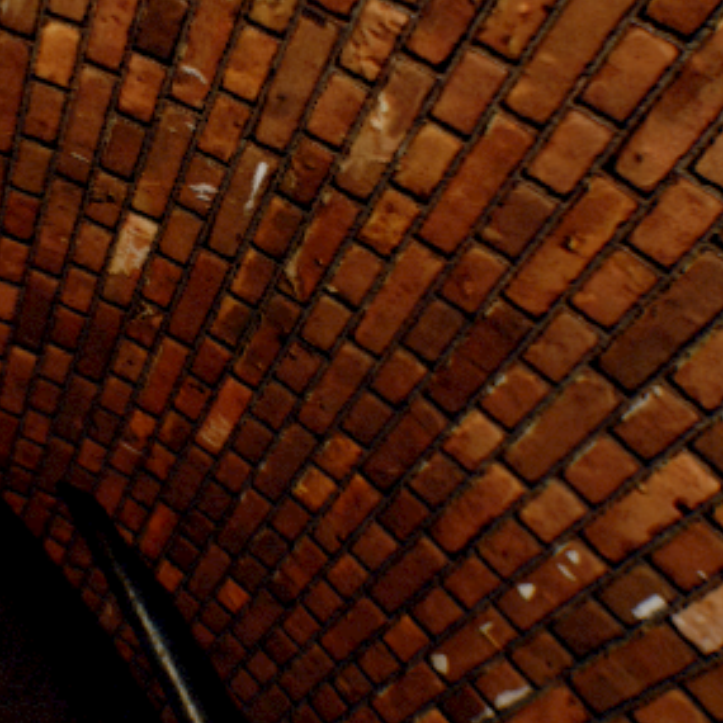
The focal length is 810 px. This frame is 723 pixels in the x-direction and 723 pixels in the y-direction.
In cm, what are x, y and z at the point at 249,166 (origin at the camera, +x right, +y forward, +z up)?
(-22, 159, 39)

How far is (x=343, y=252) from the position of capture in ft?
5.43

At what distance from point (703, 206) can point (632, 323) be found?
0.78 ft

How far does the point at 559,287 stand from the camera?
150cm

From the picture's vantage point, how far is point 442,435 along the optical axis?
1.81 metres

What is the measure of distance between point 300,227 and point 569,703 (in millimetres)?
1111

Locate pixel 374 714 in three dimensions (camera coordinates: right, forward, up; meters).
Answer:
(0.00, 2.40, -0.88)

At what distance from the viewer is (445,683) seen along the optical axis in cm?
217

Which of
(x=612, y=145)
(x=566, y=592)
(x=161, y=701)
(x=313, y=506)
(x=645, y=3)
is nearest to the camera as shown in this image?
(x=645, y=3)

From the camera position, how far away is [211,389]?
206 centimetres

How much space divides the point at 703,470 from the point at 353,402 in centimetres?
68

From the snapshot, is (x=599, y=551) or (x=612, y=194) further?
(x=599, y=551)

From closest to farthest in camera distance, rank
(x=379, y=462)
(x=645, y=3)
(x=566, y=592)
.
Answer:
(x=645, y=3) → (x=566, y=592) → (x=379, y=462)

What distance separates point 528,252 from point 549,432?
1.19 ft

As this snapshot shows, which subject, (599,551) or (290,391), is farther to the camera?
(290,391)

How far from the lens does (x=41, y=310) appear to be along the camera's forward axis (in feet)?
6.61

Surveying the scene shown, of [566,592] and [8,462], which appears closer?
[566,592]

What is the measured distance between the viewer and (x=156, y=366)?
2.07m

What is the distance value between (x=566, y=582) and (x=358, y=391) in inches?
20.7

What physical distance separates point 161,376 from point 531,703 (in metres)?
1.07

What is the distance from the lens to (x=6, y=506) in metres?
2.65

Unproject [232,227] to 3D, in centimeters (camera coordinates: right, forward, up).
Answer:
(-28, 170, 29)

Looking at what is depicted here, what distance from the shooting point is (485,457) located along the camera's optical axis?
178cm
